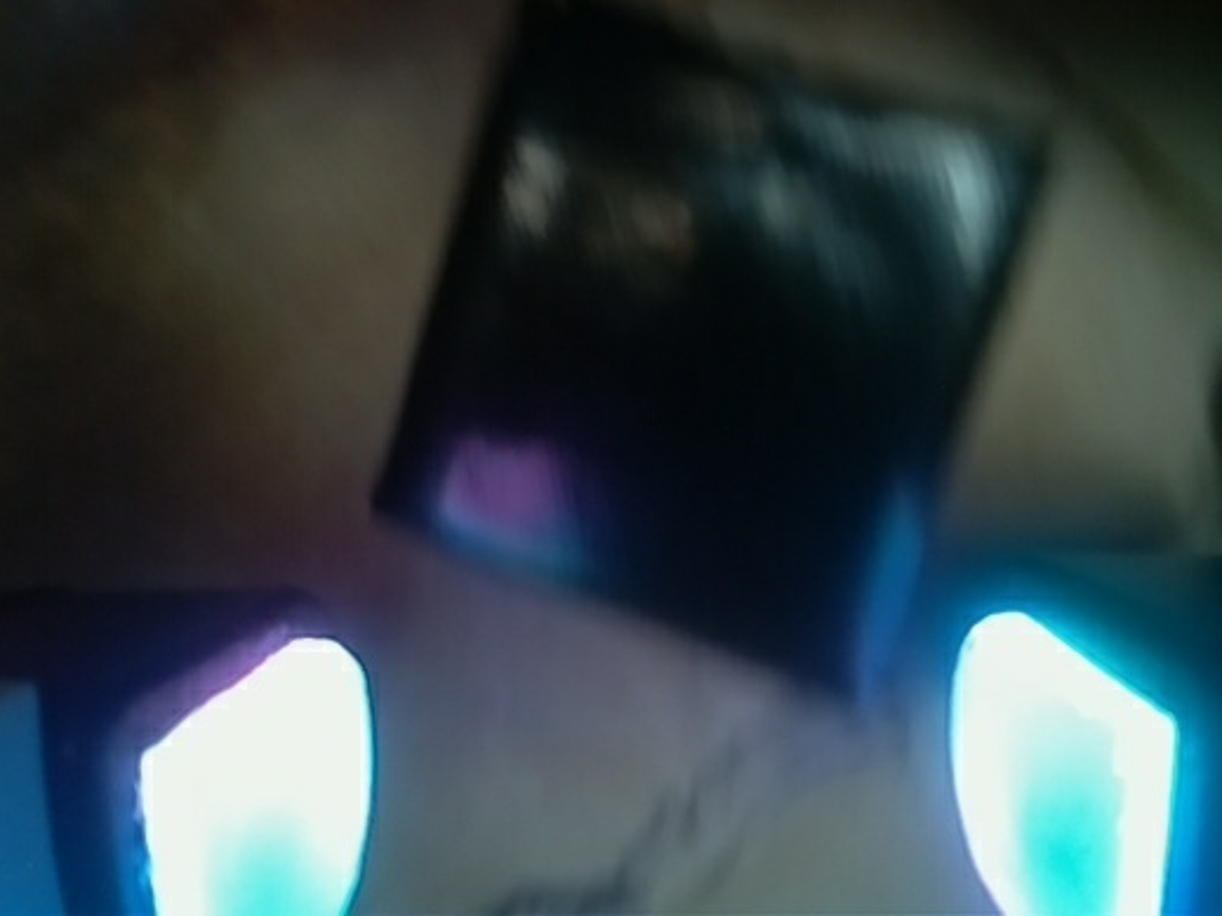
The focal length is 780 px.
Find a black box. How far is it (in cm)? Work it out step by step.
Position in the image: (721, 387)
Opposite edges: (619, 602), (787, 73)
Size in the image = √((787 - 619)² + (602 - 73)²) = 555 px
Real size ≈ 6.0 cm
Depth = focal length × real size / size in the image = 780 × 6.0 / 555 = 8.4 cm
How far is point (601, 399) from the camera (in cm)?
8.5
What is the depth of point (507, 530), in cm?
8.7
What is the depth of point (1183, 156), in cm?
7.6
